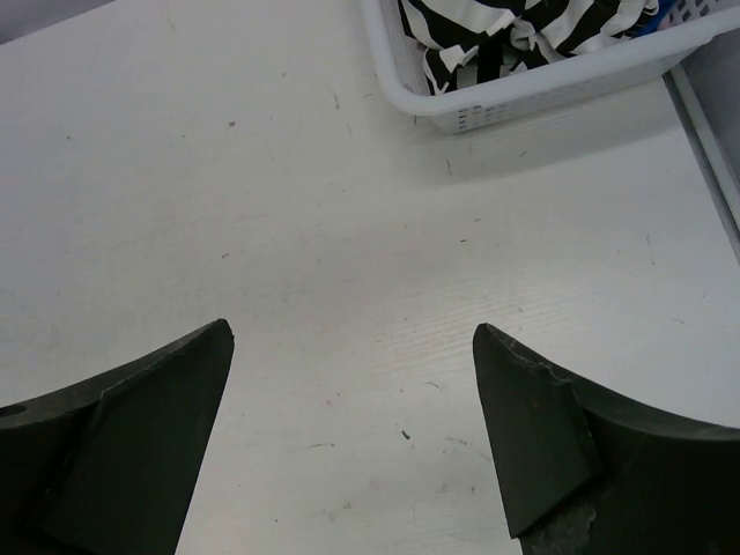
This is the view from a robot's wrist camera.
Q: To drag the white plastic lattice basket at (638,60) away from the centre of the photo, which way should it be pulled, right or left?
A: right
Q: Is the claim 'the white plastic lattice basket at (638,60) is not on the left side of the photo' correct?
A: yes
